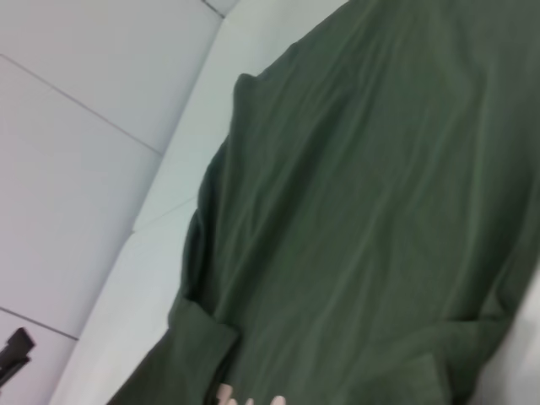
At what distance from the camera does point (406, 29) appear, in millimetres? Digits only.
481
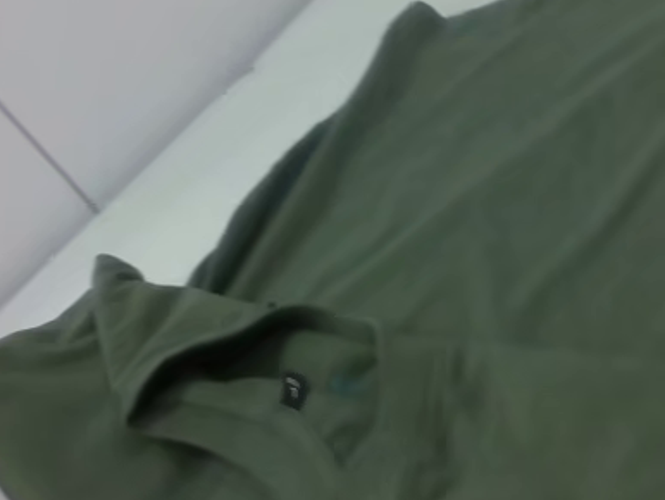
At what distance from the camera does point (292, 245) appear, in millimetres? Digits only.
557
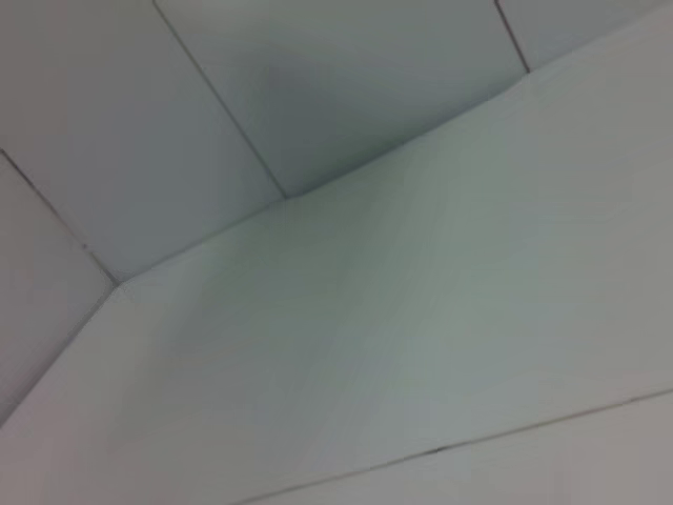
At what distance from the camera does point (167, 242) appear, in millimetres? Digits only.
1096
